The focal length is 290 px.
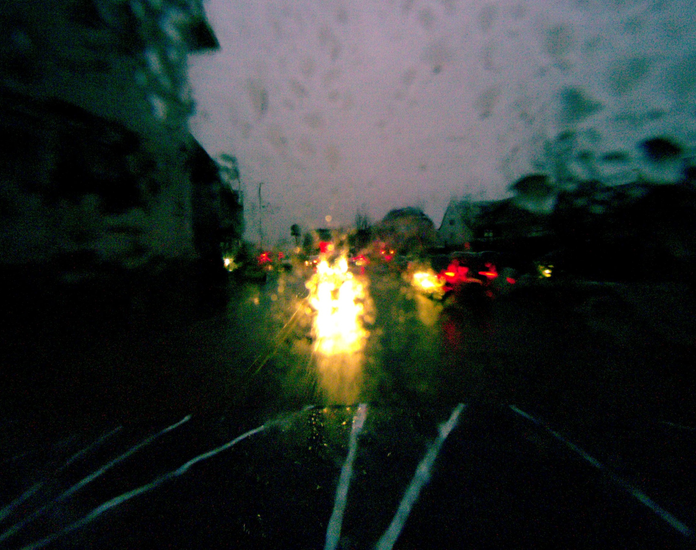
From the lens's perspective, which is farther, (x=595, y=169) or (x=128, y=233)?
(x=595, y=169)

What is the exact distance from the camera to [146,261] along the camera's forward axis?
18.2 feet

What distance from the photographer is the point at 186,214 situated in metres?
6.46

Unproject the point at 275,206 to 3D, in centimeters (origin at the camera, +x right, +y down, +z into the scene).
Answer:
(-667, -640, 2750)

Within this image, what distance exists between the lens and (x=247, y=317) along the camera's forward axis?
8.12m

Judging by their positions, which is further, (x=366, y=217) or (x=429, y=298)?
(x=366, y=217)

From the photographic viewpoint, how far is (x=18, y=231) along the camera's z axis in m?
3.79

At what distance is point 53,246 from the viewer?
4135 mm

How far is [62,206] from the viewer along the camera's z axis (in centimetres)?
433

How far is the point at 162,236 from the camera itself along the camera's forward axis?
5865 mm

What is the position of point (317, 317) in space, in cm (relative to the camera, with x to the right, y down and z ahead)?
(-83, 120, 837)

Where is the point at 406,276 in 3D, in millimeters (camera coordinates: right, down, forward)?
(4644, 142, 22379)

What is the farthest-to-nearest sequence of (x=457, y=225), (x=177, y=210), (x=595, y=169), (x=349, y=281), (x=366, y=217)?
(x=457, y=225), (x=366, y=217), (x=349, y=281), (x=595, y=169), (x=177, y=210)

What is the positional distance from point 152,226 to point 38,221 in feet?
5.65

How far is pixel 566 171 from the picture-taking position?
28.9 ft

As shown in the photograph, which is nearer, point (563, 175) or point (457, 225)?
point (563, 175)

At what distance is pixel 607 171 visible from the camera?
27.5ft

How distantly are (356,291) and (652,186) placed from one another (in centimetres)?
3120

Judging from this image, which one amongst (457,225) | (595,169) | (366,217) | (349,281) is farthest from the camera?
(457,225)

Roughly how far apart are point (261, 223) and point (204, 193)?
33.4 ft

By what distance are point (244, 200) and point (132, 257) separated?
133ft

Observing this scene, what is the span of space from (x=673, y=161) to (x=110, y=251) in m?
47.8

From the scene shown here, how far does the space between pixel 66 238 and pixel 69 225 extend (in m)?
0.19
